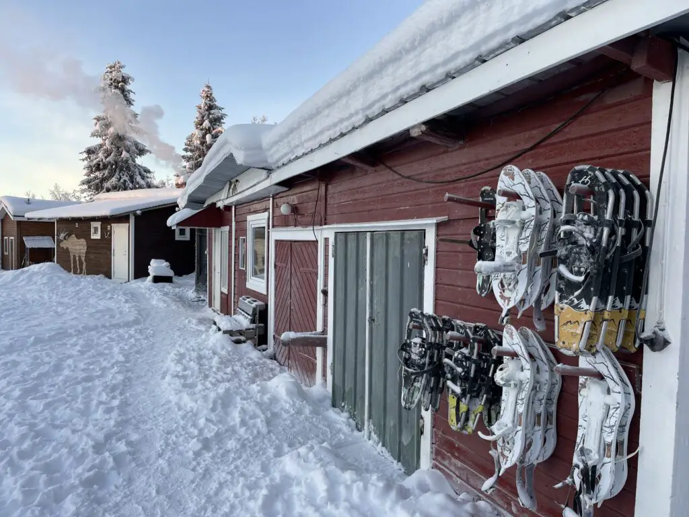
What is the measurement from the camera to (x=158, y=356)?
17.8ft

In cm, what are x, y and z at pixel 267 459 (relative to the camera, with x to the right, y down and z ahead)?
(-57, 148, 295)

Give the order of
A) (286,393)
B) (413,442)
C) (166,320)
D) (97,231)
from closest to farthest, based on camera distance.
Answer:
(413,442) → (286,393) → (166,320) → (97,231)

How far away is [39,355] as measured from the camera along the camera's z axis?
16.4ft

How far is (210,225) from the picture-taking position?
341 inches

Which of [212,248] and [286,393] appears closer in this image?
[286,393]

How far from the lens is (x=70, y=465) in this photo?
9.10 ft

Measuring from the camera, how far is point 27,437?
307cm

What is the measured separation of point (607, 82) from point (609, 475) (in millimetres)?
1575

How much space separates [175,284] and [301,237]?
10.2 m

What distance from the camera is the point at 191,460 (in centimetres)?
294

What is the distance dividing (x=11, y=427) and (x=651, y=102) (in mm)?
4616

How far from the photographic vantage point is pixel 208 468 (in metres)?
2.85

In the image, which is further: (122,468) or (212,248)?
(212,248)

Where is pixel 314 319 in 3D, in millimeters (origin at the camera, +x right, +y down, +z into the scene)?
(-341, 694, 4551)

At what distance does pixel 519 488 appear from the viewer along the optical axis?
1860 mm

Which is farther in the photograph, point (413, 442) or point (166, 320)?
point (166, 320)

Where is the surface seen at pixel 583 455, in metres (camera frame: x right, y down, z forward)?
(0.93, 0.76, 1.55)

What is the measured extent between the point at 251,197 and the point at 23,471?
4383 mm

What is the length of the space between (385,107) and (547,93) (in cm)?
83

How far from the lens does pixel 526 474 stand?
1.86 meters

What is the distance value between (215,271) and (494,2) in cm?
889

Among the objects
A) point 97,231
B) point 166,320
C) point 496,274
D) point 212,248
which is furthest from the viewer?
point 97,231
